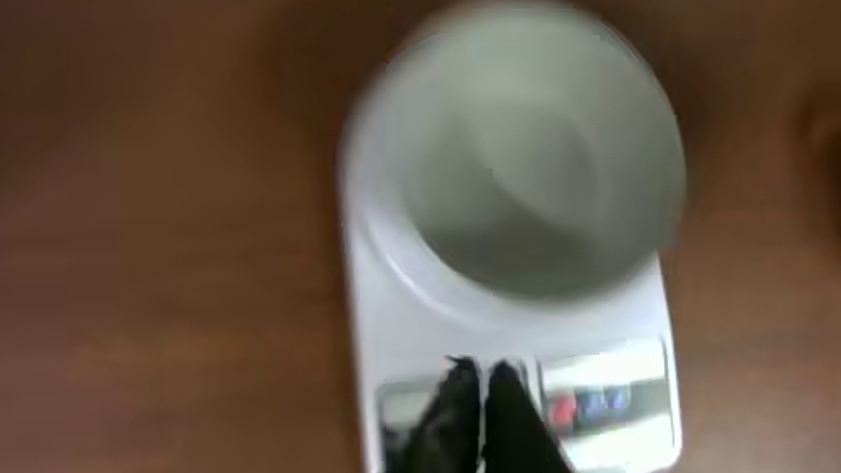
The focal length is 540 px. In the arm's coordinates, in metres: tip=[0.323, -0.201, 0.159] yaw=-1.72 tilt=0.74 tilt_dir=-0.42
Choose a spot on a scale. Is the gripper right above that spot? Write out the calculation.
Scale: at (587, 343)
Spot straight below the gripper: (408, 363)
Gap right in the image ≈ 0.086 m
Gap up in the image ≈ 0.009 m
Image right, in the arm's axes = (cos(yaw), sin(yaw)) = (cos(-1.72), sin(-1.72)) = (-0.149, -0.989)
Image up, in the arm's axes = (-sin(yaw), cos(yaw)) = (0.989, -0.149)
Move = gap right × image right + gap up × image up = 0.086 × (-0.149, -0.989) + 0.009 × (0.989, -0.149) = (-0.004, -0.086) m
New position = tip + move = (0.323, -0.201) + (-0.004, -0.086) = (0.319, -0.287) m
Distance to move = √((-0.004)² + (-0.086)²) = 0.086 m
Lined up (within 0.02 m)? 0.086 ≥ 0.02, so no
